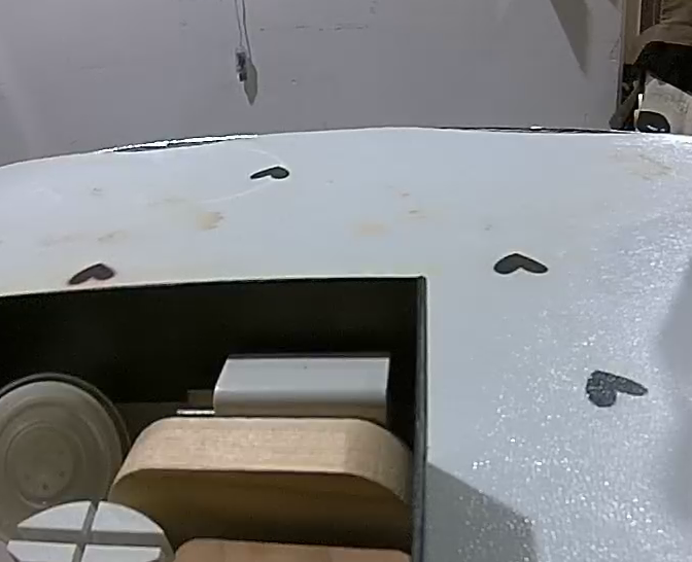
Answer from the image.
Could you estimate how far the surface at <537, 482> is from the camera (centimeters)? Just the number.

23.8

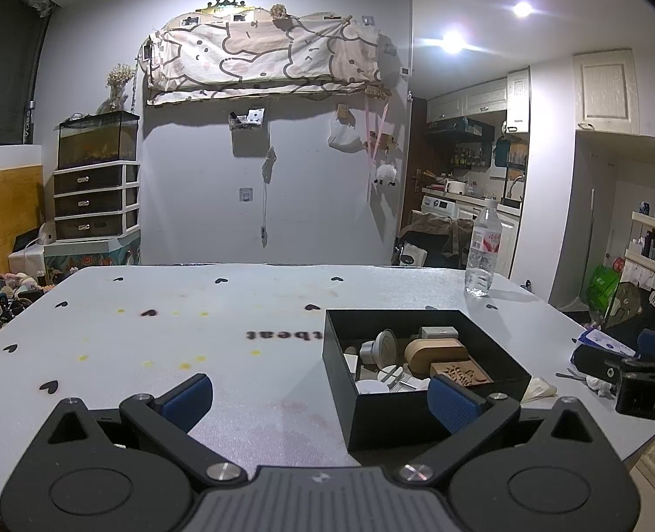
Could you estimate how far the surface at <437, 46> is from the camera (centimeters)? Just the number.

179.6

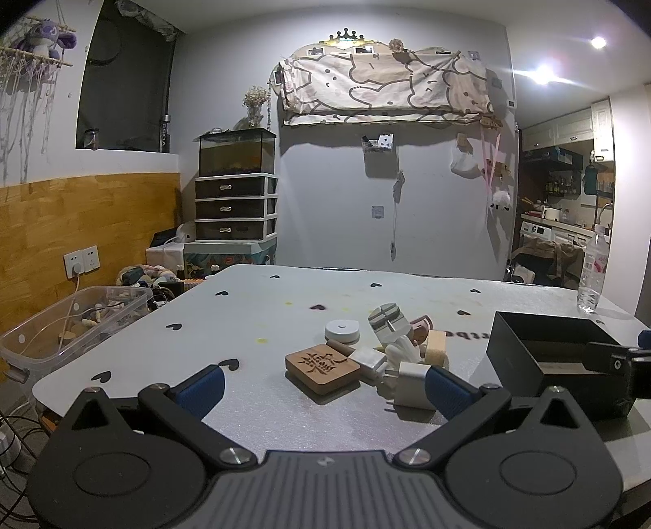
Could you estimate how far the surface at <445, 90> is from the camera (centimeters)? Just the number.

104.1

